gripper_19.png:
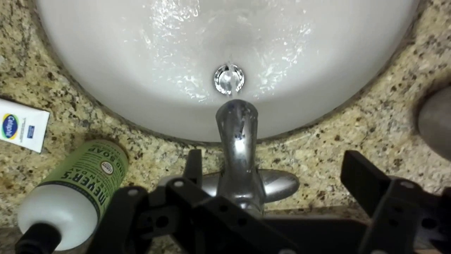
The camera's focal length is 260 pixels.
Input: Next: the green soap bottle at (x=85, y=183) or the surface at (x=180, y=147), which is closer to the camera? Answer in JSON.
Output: {"answer": "green soap bottle at (x=85, y=183)"}
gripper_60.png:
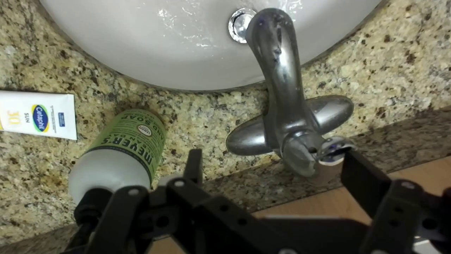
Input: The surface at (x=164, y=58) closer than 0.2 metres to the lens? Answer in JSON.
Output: {"answer": false}
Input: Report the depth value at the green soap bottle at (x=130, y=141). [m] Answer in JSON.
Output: {"answer_m": 0.228}
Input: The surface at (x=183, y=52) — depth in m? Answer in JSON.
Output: {"answer_m": 0.289}
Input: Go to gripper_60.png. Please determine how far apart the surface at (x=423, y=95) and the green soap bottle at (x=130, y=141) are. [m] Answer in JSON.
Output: {"answer_m": 0.328}
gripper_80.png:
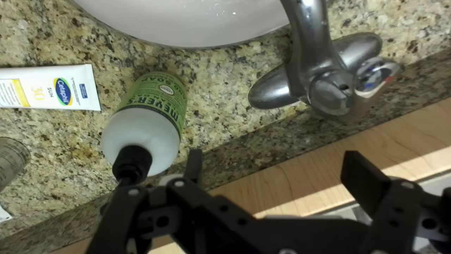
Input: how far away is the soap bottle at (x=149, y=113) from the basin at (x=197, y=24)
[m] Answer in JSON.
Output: {"answer_m": 0.130}
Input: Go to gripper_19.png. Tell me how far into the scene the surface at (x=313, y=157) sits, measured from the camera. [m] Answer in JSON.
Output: {"answer_m": 0.331}
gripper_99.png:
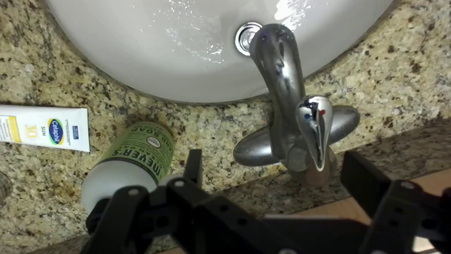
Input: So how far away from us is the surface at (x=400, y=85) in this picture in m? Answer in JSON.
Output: {"answer_m": 0.293}
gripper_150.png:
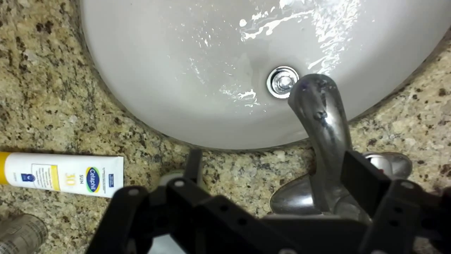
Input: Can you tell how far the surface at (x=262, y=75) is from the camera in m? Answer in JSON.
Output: {"answer_m": 0.284}
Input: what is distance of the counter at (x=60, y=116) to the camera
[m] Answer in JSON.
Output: {"answer_m": 0.306}
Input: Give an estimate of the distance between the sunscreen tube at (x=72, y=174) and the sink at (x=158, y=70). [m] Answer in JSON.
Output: {"answer_m": 0.161}
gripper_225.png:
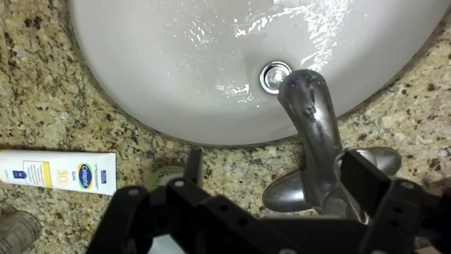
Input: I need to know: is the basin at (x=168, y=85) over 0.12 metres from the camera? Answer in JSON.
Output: {"answer": true}
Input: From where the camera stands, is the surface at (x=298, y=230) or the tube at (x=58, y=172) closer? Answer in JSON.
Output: {"answer": "surface at (x=298, y=230)"}
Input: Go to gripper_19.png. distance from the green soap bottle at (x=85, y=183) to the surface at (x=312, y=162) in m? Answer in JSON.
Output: {"answer_m": 0.261}
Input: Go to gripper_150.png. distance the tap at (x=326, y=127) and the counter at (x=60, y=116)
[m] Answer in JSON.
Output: {"answer_m": 0.294}
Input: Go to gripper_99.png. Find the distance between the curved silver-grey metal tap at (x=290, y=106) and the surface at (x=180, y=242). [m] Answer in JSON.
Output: {"answer_m": 0.164}
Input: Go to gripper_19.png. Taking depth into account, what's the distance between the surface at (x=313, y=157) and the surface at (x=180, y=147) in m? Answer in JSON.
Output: {"answer_m": 0.170}
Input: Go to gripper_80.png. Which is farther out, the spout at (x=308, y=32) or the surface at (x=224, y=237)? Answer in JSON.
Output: {"answer": "spout at (x=308, y=32)"}
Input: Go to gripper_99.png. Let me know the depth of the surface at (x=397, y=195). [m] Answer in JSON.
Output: {"answer_m": 0.107}
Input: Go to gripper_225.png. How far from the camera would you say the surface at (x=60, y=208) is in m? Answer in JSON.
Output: {"answer_m": 0.342}
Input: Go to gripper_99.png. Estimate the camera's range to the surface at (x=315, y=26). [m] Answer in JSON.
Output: {"answer_m": 0.279}
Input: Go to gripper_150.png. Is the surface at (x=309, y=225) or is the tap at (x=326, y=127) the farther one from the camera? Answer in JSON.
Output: {"answer": "tap at (x=326, y=127)"}
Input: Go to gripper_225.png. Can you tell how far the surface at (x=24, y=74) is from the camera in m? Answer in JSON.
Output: {"answer_m": 0.295}
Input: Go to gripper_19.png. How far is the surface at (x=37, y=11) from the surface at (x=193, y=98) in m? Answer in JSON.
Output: {"answer_m": 0.189}
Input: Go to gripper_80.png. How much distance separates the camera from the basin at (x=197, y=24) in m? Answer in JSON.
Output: {"answer_m": 0.284}
